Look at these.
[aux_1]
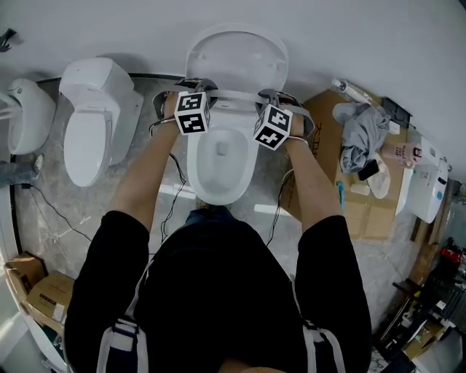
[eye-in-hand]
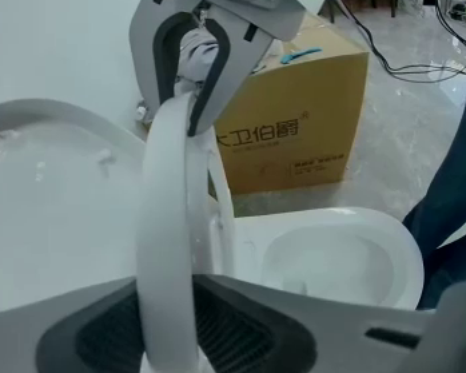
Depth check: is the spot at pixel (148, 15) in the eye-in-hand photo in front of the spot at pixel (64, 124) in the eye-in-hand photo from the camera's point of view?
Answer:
Yes
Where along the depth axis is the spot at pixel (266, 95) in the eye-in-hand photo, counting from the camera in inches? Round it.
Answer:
25in
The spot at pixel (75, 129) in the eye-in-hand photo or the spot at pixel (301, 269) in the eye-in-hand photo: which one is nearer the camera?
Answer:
The spot at pixel (75, 129) in the eye-in-hand photo
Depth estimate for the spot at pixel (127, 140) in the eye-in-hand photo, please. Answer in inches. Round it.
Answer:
11in
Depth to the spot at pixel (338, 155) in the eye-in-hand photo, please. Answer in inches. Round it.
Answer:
35in
